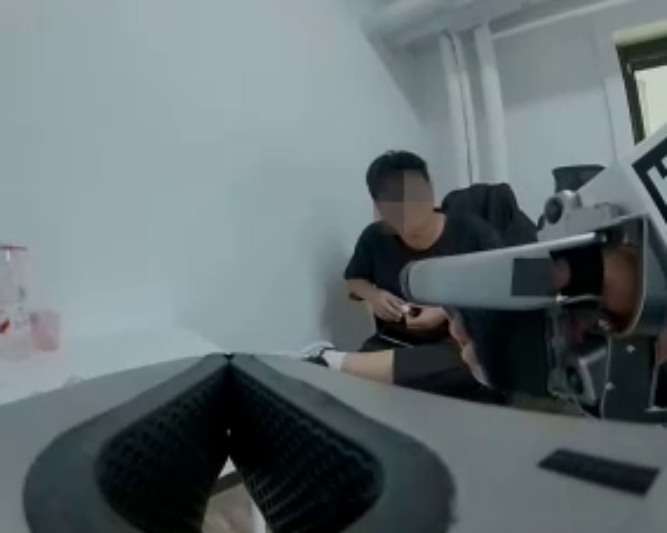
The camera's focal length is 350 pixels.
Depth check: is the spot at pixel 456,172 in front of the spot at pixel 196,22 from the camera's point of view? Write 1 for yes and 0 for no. 0
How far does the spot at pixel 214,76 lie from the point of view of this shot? 106 cm
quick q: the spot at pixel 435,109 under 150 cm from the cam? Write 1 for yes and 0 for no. 0
